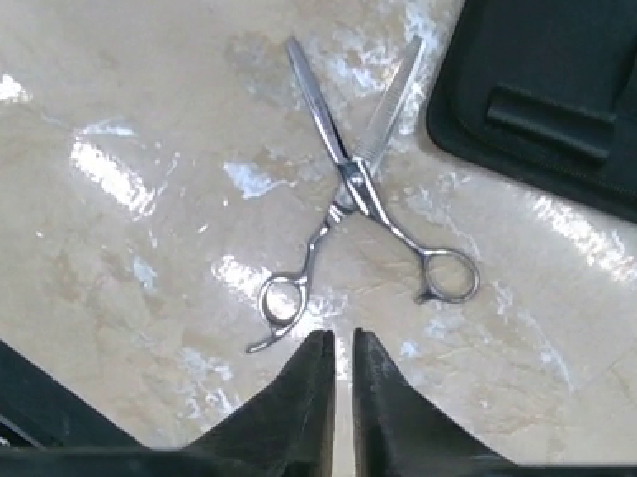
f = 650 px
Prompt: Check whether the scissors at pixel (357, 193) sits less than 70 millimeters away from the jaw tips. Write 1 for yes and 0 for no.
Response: 0

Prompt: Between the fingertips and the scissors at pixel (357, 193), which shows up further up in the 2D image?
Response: the scissors at pixel (357, 193)

